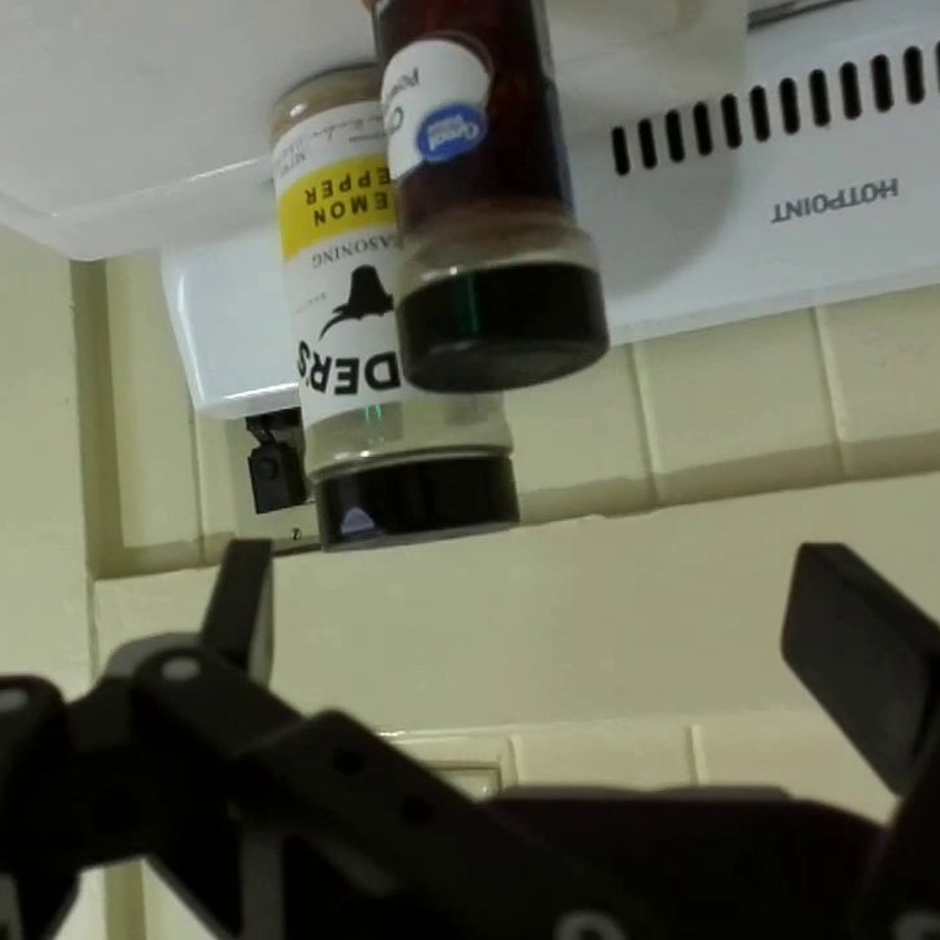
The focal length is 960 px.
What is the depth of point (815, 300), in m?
0.408
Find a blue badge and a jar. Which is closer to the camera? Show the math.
Blue badge: pixel (454, 125), depth ≈ 22.0 cm
Jar: pixel (409, 448), depth ≈ 28.0 cm
Compare the depths: 22.0 < 28.0
Closer to the camera: blue badge
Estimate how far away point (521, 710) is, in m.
0.449
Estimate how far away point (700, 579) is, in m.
0.425
